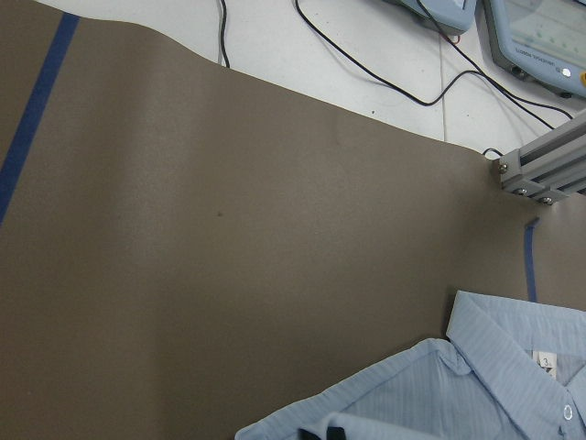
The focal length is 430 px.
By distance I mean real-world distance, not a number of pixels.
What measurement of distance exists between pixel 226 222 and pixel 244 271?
0.114 ft

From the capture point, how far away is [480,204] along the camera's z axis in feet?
1.236

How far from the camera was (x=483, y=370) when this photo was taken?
0.314 metres

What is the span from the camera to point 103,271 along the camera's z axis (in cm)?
24.0

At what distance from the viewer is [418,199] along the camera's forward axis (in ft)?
1.155

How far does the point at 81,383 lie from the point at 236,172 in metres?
0.156

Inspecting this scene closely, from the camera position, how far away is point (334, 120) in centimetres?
34.5

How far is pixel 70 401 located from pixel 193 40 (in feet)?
1.204

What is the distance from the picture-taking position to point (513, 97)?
2.059ft

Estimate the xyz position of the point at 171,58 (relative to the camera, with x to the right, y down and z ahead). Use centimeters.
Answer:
(-8.7, -11.7, 30.4)

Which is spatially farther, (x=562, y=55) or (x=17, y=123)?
(x=562, y=55)

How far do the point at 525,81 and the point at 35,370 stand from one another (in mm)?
725

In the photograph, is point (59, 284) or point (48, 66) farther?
point (48, 66)

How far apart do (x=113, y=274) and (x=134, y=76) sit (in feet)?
0.447

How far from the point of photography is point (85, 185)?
9.93 inches

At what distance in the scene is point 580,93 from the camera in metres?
0.664

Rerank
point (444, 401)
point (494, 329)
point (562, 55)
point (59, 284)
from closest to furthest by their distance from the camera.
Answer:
point (59, 284) → point (444, 401) → point (494, 329) → point (562, 55)

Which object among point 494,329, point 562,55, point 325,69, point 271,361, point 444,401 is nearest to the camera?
point 271,361

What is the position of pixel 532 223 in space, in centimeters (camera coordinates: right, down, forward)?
(22.2, 0.1, 39.6)

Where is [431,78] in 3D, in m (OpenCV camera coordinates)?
(0.187, -0.195, 0.577)

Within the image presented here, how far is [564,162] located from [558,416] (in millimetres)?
200

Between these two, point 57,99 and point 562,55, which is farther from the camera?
point 562,55

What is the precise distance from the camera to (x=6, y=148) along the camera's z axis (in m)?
0.241
